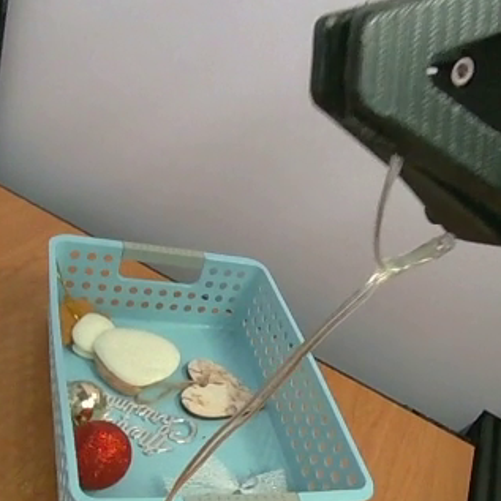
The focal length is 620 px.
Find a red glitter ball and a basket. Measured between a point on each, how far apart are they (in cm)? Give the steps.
Red glitter ball: at (103, 443), depth ~ 43.0 cm
Basket: at (218, 308), depth ~ 64.6 cm
Gap across the image ~ 11.3 cm
Depth gap = 64.6 - 43.0 = 21.6 cm
Total distance = sqrt(gap across the image**2 + depth gap**2) = sqrt(11.3**2 + 21.6**2) = 24.4 cm
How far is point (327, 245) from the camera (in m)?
0.706
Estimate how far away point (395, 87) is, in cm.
10.4
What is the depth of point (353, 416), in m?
0.635
